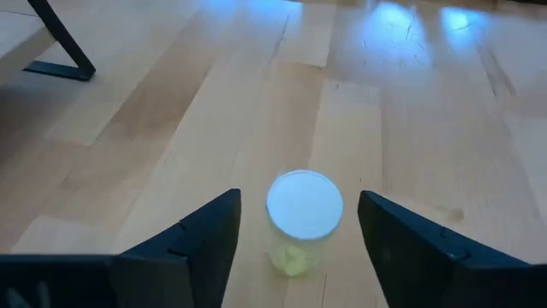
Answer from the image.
viewer distance to the white cap at pixel (304,202) (cm): 9.3
the white cap at pixel (304,202) width across (cm): 2.6
